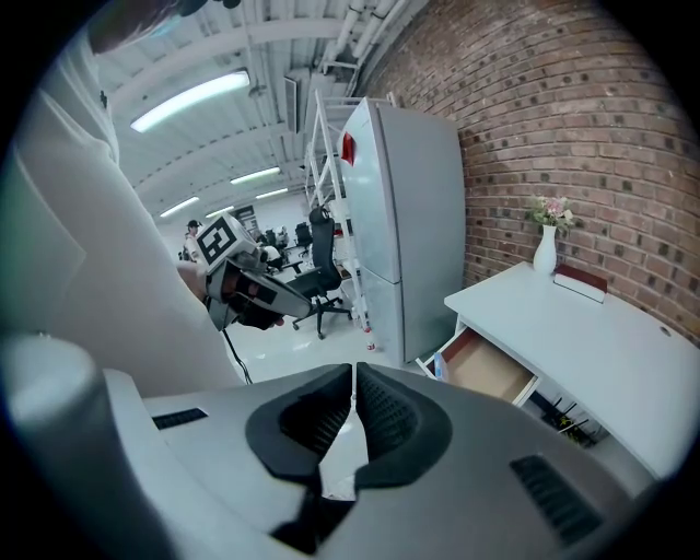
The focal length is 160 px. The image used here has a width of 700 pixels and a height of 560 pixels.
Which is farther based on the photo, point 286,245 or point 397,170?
point 286,245

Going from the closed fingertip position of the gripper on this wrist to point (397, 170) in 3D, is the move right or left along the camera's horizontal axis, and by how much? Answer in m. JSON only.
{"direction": "right", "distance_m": 0.220}

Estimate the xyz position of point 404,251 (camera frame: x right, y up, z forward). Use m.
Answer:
(0.269, 0.148, 0.814)

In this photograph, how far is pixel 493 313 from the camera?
16.15 inches

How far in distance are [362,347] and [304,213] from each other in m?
4.348

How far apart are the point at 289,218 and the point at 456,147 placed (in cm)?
463.3

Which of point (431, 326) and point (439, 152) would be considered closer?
point (439, 152)

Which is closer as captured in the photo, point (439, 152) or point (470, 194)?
point (439, 152)

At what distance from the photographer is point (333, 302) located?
6.759 feet

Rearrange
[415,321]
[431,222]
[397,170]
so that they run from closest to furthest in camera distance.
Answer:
[397,170], [431,222], [415,321]

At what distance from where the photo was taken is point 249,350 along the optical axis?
1639mm

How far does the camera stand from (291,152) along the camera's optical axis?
3.431 m

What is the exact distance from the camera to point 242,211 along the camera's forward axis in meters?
4.106

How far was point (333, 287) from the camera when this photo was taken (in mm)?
1687

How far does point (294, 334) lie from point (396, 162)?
1839mm

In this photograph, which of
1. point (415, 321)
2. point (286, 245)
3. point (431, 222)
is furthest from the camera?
point (286, 245)

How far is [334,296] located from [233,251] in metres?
2.141

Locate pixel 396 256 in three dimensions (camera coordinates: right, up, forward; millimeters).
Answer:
(226, 119, 808)

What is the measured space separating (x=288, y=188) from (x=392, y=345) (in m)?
4.885

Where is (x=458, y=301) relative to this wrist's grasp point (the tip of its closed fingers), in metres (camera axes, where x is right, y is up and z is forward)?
(0.367, -0.018, 0.390)

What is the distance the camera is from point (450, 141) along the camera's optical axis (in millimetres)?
690

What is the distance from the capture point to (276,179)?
4.069 m

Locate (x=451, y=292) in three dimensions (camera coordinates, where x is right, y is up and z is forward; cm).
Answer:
(69.4, -8.6, 104.9)

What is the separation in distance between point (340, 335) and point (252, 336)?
1.194 metres

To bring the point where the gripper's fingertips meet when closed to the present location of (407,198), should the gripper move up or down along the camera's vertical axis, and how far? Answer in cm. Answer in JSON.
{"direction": "up", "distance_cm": 44.6}

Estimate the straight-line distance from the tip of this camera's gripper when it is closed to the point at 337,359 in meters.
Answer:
1.400

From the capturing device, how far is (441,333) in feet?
3.844
